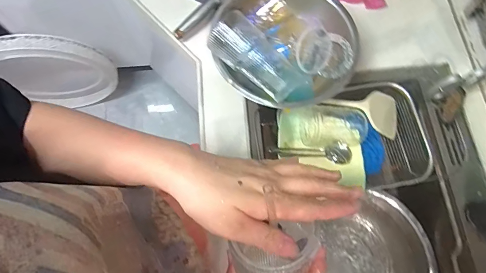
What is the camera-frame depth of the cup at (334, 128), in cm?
69.1
